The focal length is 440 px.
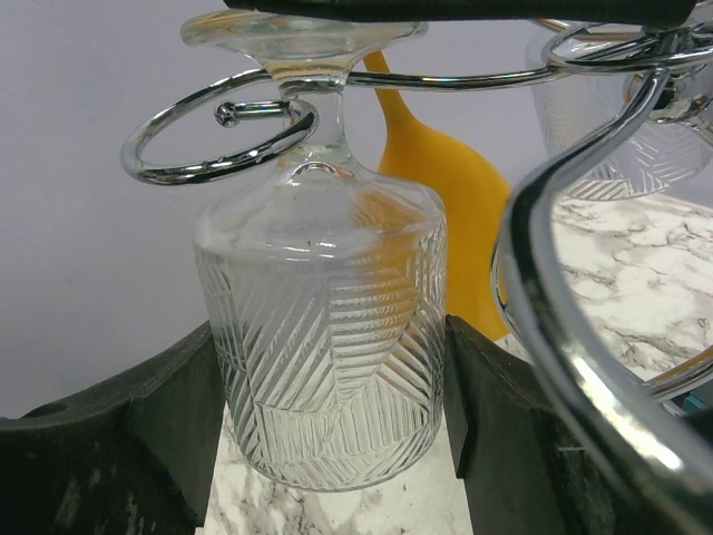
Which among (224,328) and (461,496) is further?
(461,496)

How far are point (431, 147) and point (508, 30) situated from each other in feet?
1.452

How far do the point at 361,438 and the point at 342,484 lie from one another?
0.050 ft

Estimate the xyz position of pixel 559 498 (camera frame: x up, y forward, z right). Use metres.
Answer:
(-0.036, 0.068, 0.031)

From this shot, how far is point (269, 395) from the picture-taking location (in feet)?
0.355

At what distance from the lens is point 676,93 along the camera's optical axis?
0.105 meters

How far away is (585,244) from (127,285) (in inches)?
20.62

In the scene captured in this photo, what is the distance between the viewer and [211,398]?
0.400ft

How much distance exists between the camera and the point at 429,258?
4.28 inches

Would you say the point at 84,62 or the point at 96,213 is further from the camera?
the point at 96,213

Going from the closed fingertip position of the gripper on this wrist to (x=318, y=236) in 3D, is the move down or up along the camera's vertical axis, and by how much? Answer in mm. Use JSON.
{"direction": "up", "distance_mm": 27}

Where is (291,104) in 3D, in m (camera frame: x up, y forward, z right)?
(0.040, 0.103, -0.016)

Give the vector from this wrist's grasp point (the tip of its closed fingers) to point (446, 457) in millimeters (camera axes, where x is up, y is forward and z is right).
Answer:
(-138, 218, 79)

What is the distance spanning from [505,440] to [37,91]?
1.446 feet

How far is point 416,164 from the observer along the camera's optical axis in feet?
0.613

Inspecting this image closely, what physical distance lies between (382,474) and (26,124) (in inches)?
16.56

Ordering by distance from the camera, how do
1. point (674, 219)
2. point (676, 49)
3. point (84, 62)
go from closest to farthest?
point (676, 49), point (84, 62), point (674, 219)

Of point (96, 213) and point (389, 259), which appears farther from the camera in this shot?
point (96, 213)

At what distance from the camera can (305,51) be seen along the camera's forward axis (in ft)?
0.314

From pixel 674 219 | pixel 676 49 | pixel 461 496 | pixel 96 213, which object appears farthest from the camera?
pixel 674 219

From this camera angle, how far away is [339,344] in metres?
0.103

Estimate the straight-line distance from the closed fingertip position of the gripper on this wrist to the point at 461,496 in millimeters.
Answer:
261

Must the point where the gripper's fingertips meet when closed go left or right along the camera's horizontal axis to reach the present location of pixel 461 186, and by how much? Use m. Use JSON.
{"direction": "right", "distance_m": 0.050}

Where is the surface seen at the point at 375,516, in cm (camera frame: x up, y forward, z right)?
(-19.6, 34.5, 1.3)

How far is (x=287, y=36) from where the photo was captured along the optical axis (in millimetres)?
92

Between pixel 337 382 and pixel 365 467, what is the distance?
1.06 inches

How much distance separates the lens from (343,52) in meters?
0.096
